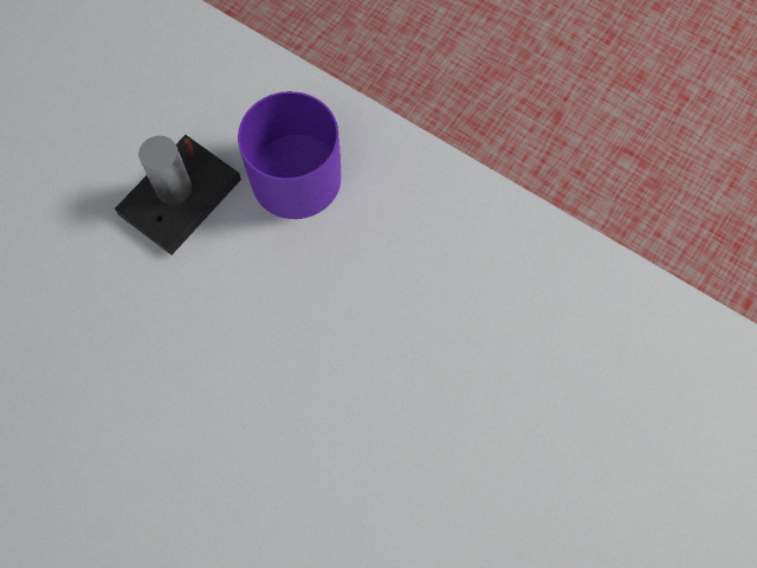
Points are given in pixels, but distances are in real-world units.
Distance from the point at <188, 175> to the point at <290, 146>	0.086 m
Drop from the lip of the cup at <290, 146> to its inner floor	0.062 m
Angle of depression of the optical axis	69°
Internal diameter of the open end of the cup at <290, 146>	0.072 m
